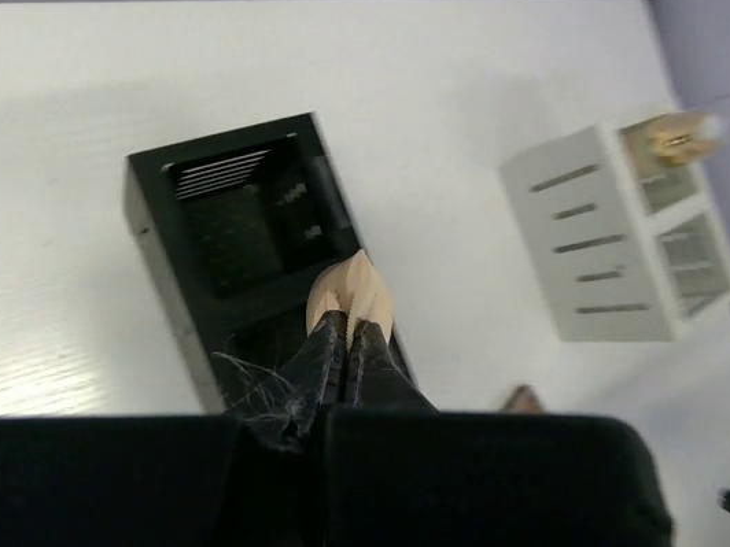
Point [491, 405] sits deeper in the scene than the black slotted organizer at [231, 252], by 9.7 cm.
From the camera, point [408, 55] is more distant than the white grid-sided organizer at [622, 232] by 7.2 cm.
The distance from the camera to the gold-capped bottle at [678, 140] is 41.4 cm.
Between the gold-capped bottle at [678, 140] and the black slotted organizer at [231, 252], the distance is 35.7 cm.
Seen from the camera, the beige tube at [347, 288] lies at a depth of 13.6 cm.
In the real scene, the beige tube at [347, 288] and the white grid-sided organizer at [622, 232] are separated by 37.0 cm, point to point.
With point [30, 95] set to zero depth, point [711, 206] sits at 9.2 cm.
